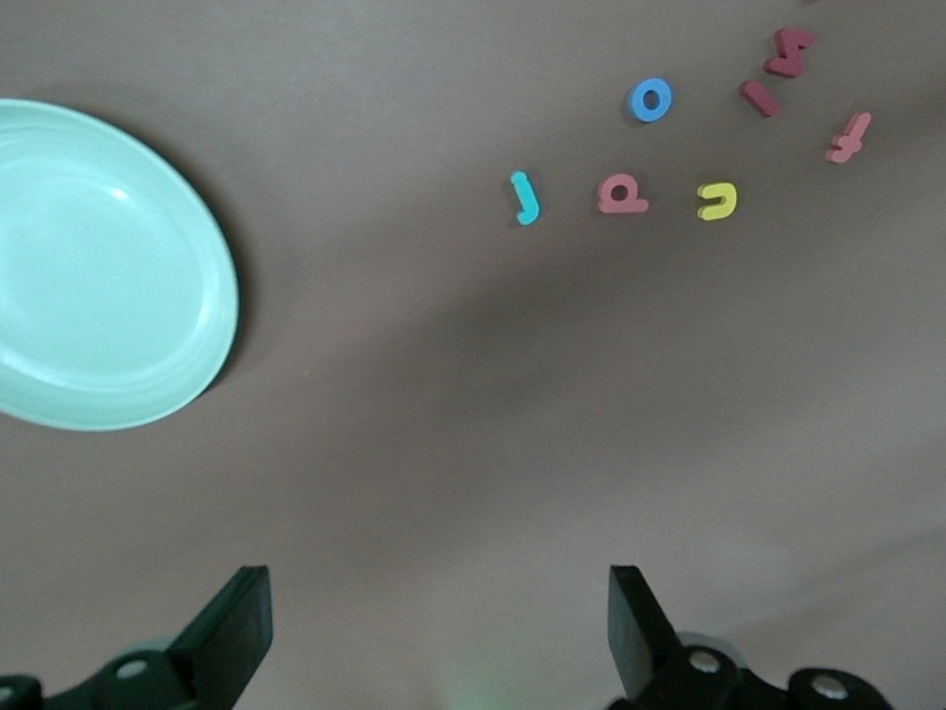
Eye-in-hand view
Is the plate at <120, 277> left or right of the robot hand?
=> Left, that's it.
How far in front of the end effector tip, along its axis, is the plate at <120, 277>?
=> Around 20.1 centimeters to go.
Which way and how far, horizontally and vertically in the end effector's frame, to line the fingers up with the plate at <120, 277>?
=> It's 21.4 centimeters to the left and 9.8 centimeters up.
